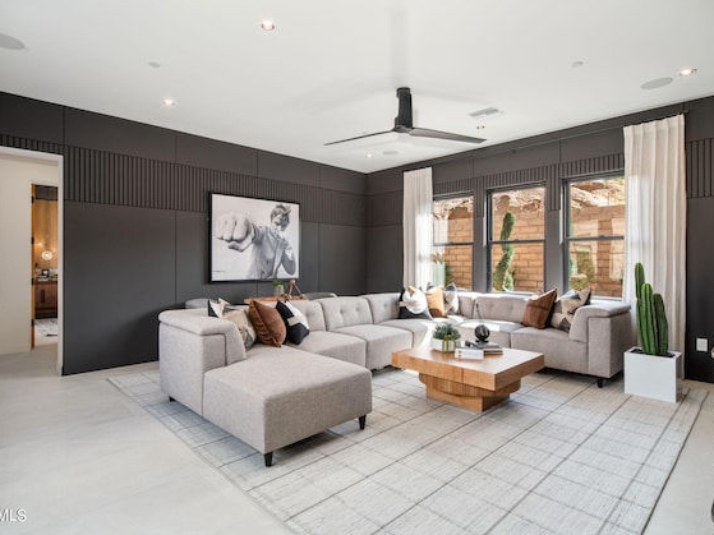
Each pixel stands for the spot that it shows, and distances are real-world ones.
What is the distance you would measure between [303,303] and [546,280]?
3.20 m

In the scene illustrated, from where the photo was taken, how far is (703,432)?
296 centimetres

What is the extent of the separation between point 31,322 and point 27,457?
12.6 feet

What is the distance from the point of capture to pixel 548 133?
534 cm

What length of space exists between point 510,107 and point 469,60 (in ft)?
4.26

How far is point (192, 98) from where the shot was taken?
410 centimetres

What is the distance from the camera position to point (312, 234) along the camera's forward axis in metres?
6.66

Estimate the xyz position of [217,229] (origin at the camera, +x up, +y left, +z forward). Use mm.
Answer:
(519, 1889, 5427)

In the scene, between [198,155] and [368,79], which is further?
[198,155]

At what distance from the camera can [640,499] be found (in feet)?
6.97

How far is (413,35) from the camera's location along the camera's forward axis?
2.98 m

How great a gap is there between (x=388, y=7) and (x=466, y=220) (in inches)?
161

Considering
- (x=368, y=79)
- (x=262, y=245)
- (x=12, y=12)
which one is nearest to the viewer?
(x=12, y=12)

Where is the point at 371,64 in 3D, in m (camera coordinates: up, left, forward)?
(1.72, -0.12, 3.43)

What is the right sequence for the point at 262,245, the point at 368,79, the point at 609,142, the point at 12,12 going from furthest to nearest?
the point at 262,245
the point at 609,142
the point at 368,79
the point at 12,12

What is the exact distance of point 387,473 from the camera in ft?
7.62

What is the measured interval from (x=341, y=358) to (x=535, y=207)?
11.6ft

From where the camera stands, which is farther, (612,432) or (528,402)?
(528,402)

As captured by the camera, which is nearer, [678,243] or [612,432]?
[612,432]

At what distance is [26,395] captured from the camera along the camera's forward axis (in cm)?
354

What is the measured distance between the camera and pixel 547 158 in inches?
212

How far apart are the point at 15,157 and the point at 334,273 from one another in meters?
4.72

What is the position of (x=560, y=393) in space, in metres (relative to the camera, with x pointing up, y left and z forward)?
(-1.16, -1.86, 3.80)
